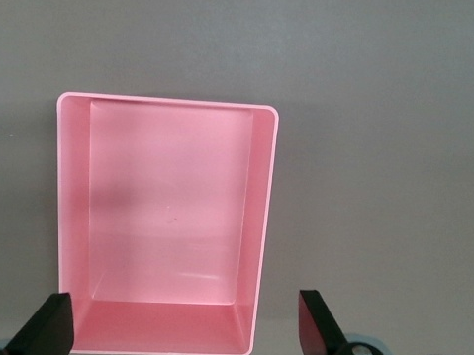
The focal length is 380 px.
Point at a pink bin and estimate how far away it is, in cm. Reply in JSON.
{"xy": [263, 217], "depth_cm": 45.4}
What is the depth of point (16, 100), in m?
0.499
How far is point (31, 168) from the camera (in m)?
0.519
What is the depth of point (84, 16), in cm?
48.1
